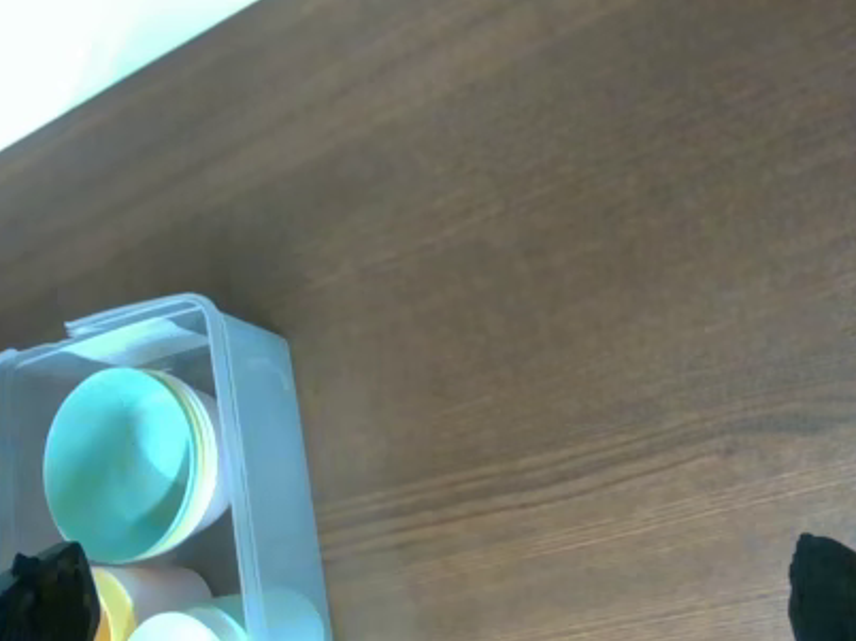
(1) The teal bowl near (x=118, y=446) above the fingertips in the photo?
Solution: yes
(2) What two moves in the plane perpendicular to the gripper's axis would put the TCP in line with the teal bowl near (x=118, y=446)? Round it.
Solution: left by 21 cm, down by 20 cm
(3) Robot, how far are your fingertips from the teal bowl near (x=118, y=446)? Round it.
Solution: 44 cm
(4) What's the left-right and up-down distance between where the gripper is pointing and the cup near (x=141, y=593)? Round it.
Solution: left by 16 cm, down by 23 cm
